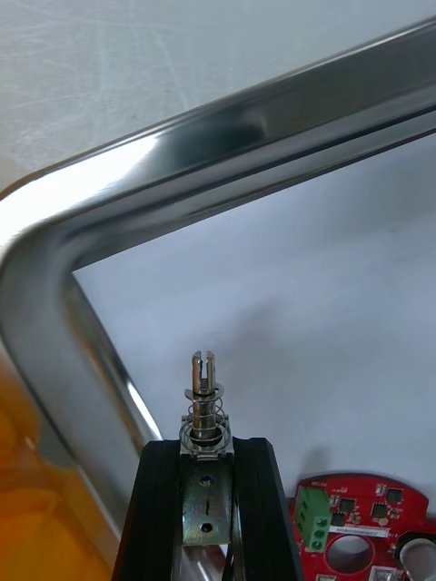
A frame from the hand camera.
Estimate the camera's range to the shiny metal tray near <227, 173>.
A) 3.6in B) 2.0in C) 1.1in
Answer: A
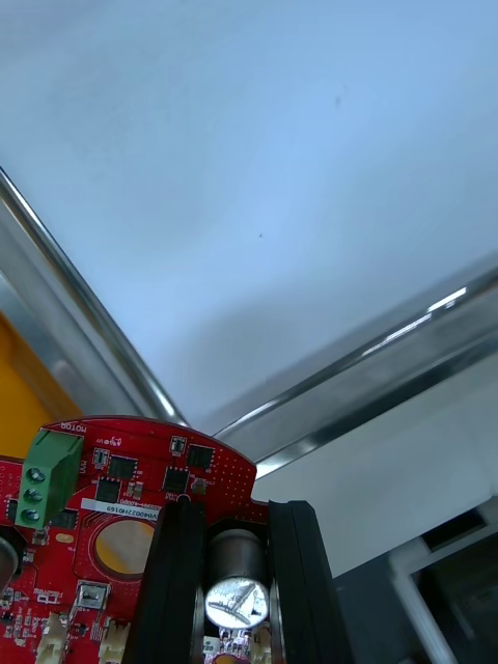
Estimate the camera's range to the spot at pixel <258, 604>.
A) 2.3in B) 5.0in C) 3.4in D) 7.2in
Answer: C
